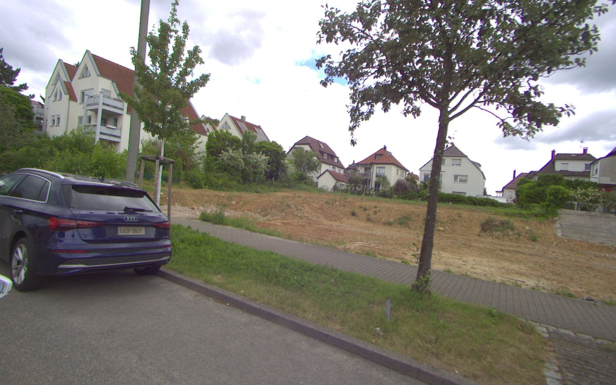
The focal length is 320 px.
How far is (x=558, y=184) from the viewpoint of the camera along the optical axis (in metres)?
31.7

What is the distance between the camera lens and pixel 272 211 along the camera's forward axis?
20.2 meters

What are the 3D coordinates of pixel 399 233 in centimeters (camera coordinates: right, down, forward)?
(482, 168, 1691)

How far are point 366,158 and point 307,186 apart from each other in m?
23.9

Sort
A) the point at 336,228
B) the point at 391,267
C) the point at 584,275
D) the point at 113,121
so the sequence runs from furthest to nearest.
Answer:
the point at 113,121
the point at 336,228
the point at 584,275
the point at 391,267

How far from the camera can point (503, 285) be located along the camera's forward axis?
6.41m

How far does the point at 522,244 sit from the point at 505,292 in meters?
13.9

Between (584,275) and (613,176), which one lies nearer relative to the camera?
(584,275)

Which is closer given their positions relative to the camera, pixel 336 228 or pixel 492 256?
pixel 492 256

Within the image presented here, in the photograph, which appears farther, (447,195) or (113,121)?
(447,195)

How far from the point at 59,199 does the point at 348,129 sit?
4.39 m

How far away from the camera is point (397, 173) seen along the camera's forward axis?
64.1m

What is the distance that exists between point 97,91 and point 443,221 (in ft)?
114

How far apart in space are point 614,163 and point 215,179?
128 feet

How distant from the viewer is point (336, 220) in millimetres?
19625

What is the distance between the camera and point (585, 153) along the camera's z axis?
168ft

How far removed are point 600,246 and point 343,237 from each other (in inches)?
882

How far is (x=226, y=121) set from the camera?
54.5 meters

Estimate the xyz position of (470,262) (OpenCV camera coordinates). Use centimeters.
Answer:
(480, 177, 943)

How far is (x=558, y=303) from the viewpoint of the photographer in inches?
220

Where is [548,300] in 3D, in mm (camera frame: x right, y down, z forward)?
(4307, 1725, 5697)

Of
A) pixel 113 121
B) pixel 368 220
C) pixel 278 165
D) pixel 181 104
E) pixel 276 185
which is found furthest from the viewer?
pixel 278 165

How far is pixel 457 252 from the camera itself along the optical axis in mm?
11817
